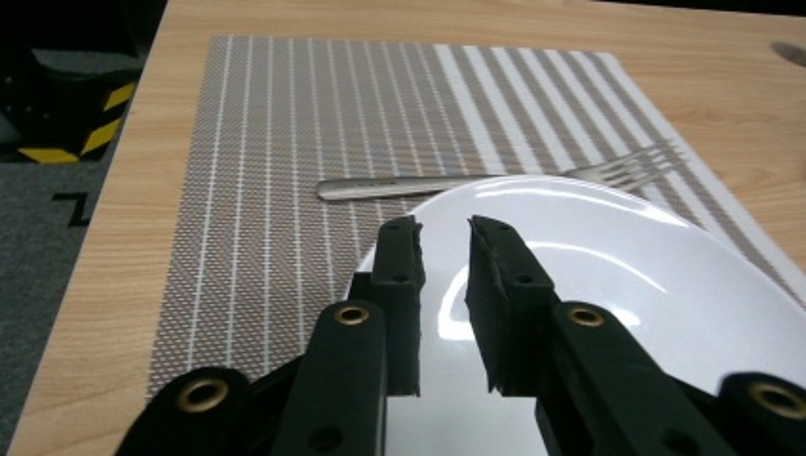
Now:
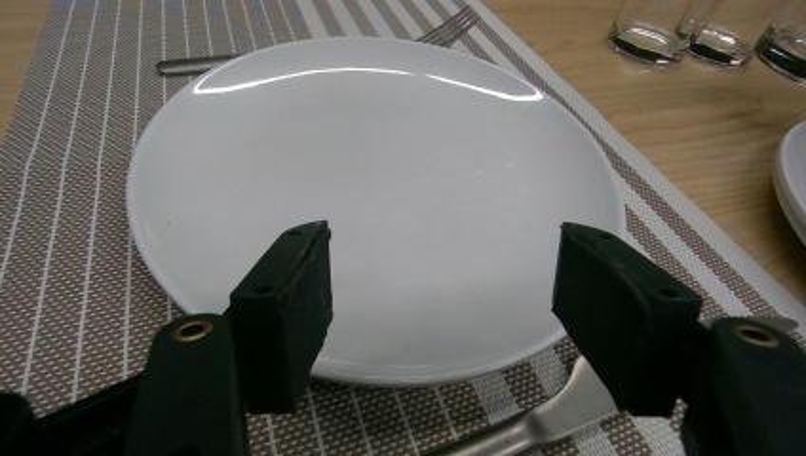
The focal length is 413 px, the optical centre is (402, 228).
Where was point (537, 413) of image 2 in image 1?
out of view
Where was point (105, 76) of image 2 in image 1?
[262, 196]
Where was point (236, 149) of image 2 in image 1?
[421, 341]
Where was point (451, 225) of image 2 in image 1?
out of view
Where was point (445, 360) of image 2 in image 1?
out of view
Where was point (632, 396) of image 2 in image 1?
on the gripper
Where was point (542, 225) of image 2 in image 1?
out of view
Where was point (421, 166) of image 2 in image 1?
hidden
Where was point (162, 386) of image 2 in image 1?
on the gripper
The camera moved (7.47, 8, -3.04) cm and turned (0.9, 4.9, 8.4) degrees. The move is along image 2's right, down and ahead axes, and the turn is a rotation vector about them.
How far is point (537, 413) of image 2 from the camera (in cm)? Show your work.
Same point in image 1: out of view, so can't triangulate
Estimated depth ≈ 12.6 cm
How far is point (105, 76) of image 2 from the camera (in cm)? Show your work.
Same point in image 1: (262, 196)
Lens distortion: small
Without the rotation = (262, 196) rotated by (-0.9, -4.9, -8.4) degrees = (219, 226)
Parallax in y = 226 − 76 = 150 px
Pixels from centre = 226 − 228 = -2 px
Depth = (focal length × move down − pixels from centre × move ahead) ÷ parallax = (413 × 8 − (-2) × (-3.04)) ÷ 150 = (3304 − 6.08) ÷ 150 = 3297.92 ÷ 150 = 22.0 cm
